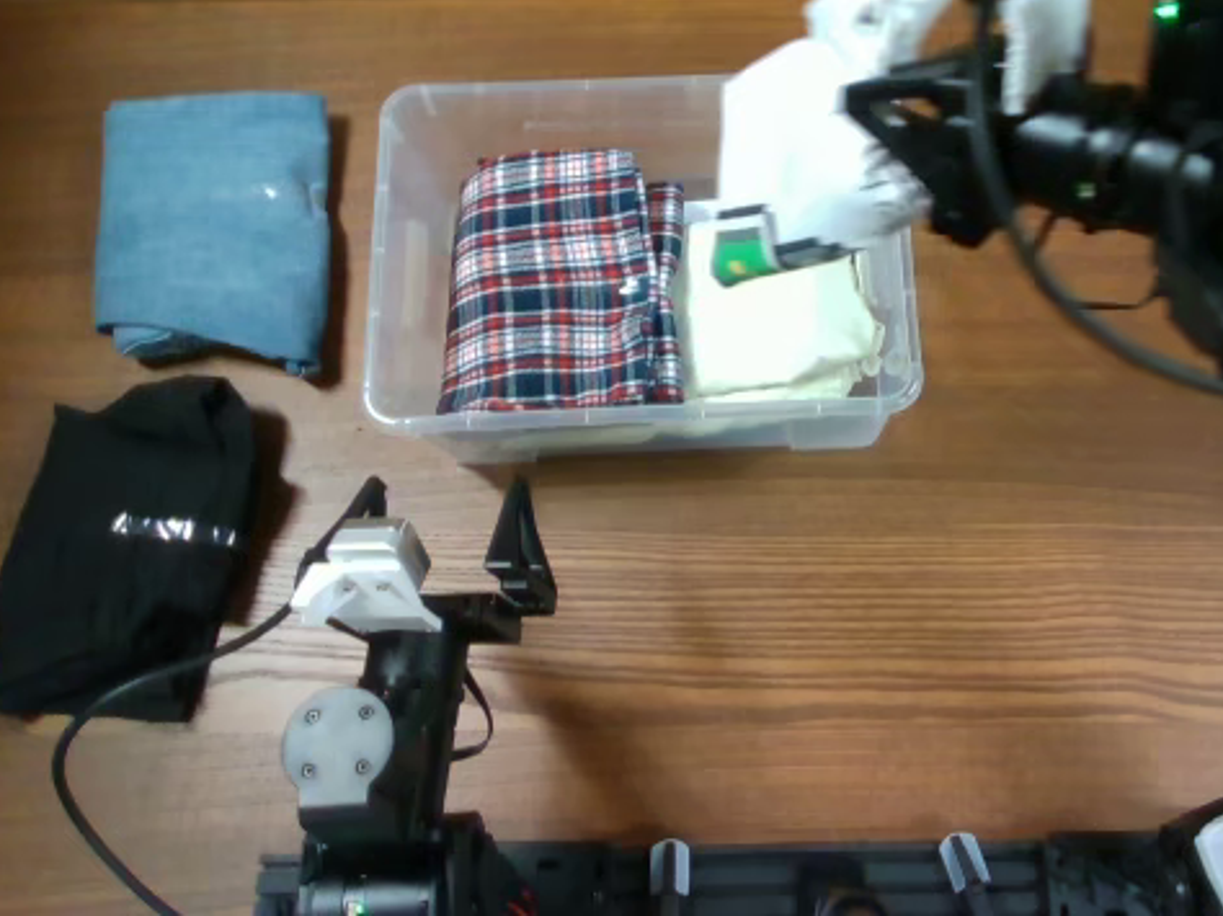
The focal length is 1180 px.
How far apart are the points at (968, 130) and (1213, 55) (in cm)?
10.2
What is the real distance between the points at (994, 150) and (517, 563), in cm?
36.0
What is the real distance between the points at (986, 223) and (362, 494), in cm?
43.6
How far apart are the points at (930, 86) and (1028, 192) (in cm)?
6.5
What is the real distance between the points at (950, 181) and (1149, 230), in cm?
9.5
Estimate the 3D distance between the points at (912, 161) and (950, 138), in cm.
6.9
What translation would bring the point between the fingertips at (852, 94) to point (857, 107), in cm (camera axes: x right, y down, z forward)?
0.2, 0.8, -0.5
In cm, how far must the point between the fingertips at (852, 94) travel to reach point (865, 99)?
1.5
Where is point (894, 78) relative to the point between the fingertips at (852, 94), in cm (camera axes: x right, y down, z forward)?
1.7, 0.3, -3.5
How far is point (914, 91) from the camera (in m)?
0.539
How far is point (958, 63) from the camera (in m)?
0.527
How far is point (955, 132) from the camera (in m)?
0.496
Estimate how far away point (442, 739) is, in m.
0.676
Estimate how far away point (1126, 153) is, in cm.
49.1
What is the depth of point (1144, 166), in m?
0.483
